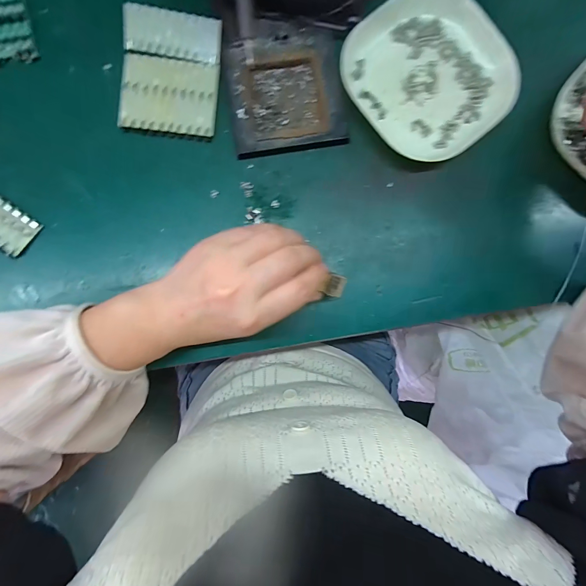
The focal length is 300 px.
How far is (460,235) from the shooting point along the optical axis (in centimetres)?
29.0

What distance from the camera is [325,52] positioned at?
269 millimetres

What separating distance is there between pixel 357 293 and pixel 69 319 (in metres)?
0.23

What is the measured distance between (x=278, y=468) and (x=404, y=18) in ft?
1.33

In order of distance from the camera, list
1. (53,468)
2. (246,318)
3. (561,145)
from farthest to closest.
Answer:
(561,145) → (53,468) → (246,318)

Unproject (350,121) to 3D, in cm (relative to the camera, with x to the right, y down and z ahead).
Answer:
(5.2, -15.5, 27.2)

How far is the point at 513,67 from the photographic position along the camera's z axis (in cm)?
27.3

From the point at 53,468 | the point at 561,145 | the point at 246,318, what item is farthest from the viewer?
the point at 561,145

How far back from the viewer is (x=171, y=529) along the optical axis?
0.588 feet

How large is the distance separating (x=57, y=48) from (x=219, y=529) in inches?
15.71

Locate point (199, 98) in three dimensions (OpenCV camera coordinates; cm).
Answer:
(-8.4, -17.3, 27.0)

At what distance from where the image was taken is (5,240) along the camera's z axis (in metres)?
0.26

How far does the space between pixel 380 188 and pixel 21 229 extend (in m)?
0.32

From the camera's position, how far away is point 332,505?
19.4cm

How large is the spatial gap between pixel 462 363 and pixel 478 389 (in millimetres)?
53

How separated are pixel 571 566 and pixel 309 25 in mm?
429

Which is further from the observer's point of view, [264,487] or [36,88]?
[36,88]

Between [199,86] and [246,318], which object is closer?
[246,318]

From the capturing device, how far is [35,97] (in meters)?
0.26

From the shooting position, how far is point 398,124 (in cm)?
28.1

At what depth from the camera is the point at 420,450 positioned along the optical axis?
0.23m

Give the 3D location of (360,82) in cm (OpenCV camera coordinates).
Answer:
(6.2, -19.4, 27.8)

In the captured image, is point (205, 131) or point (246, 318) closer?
point (246, 318)
